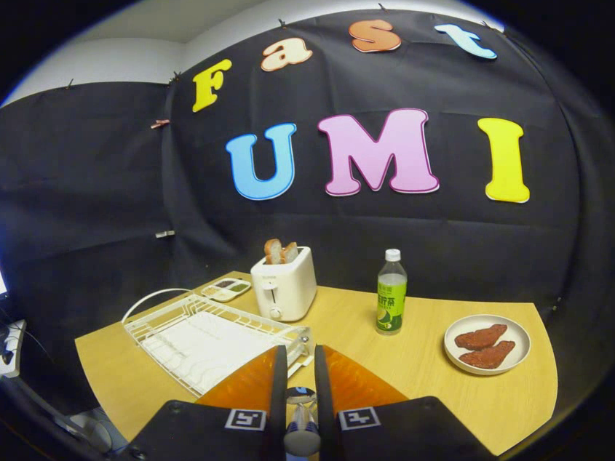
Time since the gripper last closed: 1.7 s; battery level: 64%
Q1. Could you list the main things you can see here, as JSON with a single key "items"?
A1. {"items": ["toaster", "bread", "bottle", "bowl with reddish-brown pieces", "white wire rack", "table", "black cloth backdrop", "colourful letters", "gripper with orange fingers"]}

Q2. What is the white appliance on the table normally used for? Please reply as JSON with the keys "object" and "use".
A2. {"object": "toaster", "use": "toasting slices of bread"}

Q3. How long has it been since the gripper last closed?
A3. It has been 1.7 s since the gripper last closed.

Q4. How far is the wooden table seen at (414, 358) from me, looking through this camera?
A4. 36.6 cm

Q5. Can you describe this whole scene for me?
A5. A light wooden table stands in front of a black cloth backdrop decorated with big colourful letters reading "Fast UMI". On the table are a white wire rack, a toaster with bread in it, a green-labelled bottle and a pale bowl holding two reddish-brown pieces. A gripper with orange fingers reaches in from the bottom edge.

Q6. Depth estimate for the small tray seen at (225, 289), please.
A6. 76.6 cm

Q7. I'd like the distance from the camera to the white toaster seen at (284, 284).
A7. 53.5 cm

